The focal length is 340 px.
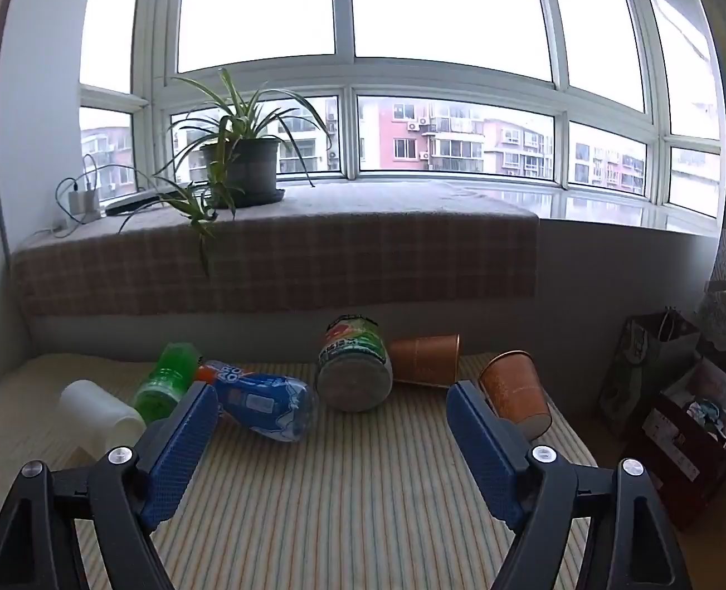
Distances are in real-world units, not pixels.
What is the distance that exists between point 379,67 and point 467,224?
883 millimetres

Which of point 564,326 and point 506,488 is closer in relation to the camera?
point 506,488

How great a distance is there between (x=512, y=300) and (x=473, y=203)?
0.555 feet

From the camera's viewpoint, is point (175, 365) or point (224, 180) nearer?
point (175, 365)

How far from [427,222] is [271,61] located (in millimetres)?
959

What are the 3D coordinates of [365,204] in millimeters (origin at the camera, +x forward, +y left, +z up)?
(501, -4, 134)

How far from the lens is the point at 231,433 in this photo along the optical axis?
33.5cm

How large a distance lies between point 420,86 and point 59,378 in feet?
4.279

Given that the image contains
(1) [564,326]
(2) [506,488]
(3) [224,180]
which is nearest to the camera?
(2) [506,488]

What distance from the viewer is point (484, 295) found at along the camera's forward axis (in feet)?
1.659

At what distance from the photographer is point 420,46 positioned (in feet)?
3.364

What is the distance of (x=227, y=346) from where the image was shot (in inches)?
19.48

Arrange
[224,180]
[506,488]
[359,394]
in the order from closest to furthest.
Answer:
[506,488] → [359,394] → [224,180]

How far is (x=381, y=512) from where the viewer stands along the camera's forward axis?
0.254 metres

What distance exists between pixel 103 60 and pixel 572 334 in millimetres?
1465

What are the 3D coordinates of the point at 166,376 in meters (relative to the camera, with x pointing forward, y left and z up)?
(0.324, 0.213, -0.090)

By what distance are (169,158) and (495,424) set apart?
134.2cm

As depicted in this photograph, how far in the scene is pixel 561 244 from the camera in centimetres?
49.2

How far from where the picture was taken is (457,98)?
1094mm

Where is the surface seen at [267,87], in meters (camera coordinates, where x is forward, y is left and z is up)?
(0.994, 0.315, 0.716)

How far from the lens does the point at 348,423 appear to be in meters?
0.362

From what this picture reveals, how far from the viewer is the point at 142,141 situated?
37.90 inches

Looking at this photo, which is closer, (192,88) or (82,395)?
(82,395)
